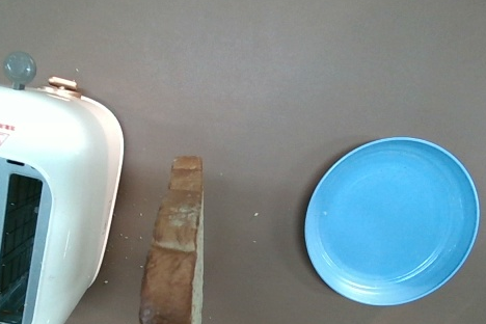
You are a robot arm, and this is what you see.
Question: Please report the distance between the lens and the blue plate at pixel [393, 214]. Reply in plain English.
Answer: From the lens, the blue plate at pixel [393, 214] is about 47.5 centimetres away.

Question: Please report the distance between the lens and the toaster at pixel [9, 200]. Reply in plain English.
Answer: From the lens, the toaster at pixel [9, 200] is about 31.4 centimetres away.

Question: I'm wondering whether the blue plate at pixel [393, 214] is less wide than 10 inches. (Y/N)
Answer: Y

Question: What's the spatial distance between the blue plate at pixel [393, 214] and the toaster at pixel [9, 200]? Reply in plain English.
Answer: A string stretched from the blue plate at pixel [393, 214] to the toaster at pixel [9, 200] would measure 41.3 centimetres.

